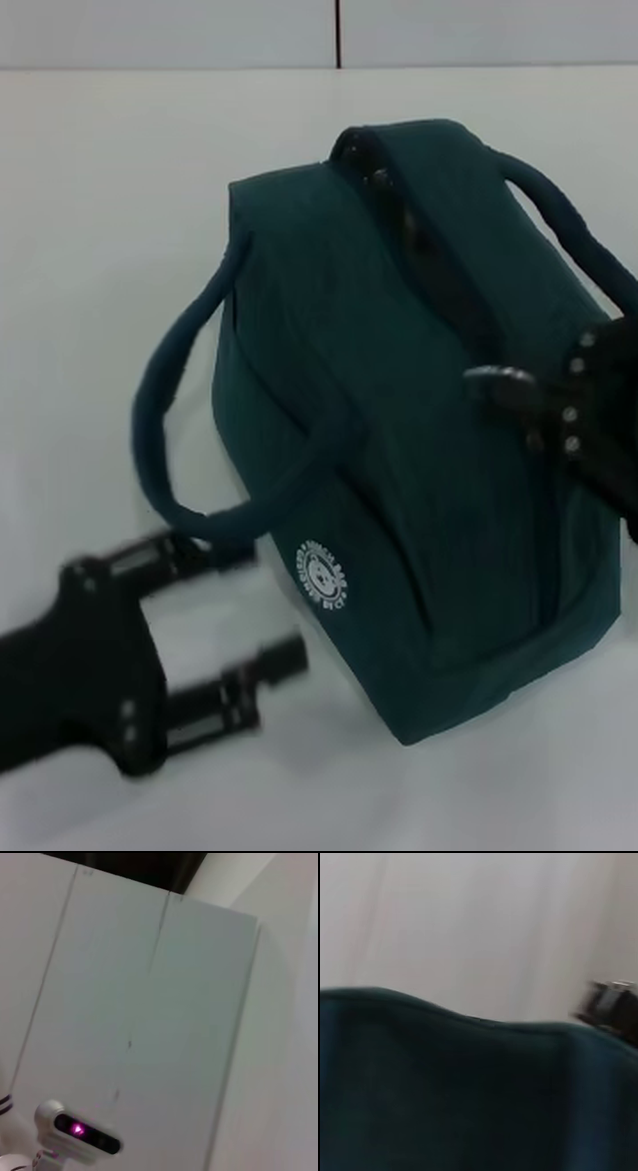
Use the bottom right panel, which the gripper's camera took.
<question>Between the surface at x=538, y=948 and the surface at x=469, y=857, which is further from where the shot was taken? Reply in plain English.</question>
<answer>Of the surface at x=469, y=857 and the surface at x=538, y=948, the one farther from the camera is the surface at x=538, y=948.</answer>
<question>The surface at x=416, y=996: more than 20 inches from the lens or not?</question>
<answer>Yes</answer>
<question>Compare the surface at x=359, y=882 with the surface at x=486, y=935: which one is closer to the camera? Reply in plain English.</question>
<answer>Of the surface at x=359, y=882 and the surface at x=486, y=935, the lower depth value goes to the surface at x=359, y=882.</answer>
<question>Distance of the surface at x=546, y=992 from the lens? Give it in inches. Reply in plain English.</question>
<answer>In this image, the depth of the surface at x=546, y=992 is roughly 55.1 inches.</answer>
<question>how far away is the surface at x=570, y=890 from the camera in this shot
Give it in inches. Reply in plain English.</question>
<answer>The range from the camera to the surface at x=570, y=890 is 54.0 inches.</answer>
